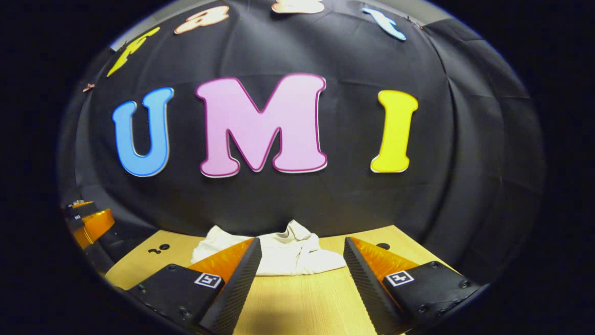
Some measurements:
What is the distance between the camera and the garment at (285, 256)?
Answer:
Around 45.7 cm
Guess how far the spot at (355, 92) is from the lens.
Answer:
Around 43.7 cm
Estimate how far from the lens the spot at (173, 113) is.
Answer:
Around 38.3 cm
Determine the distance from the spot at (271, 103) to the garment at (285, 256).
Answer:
Around 52.5 cm
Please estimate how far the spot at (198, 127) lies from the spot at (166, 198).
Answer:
Around 34.5 cm
